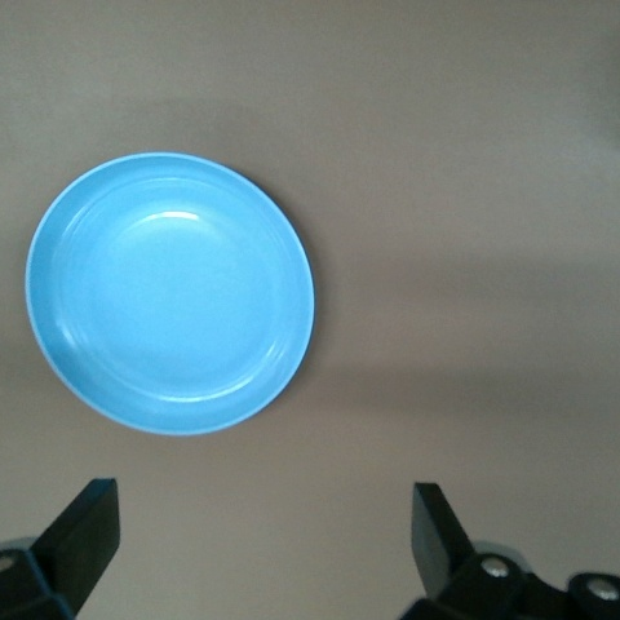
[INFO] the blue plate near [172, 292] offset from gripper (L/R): left by 3.2 in
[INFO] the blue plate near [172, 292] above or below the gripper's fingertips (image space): above
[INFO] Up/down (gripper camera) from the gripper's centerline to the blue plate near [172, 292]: up
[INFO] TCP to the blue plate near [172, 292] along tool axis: 8.0 in
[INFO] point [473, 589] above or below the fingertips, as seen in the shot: below
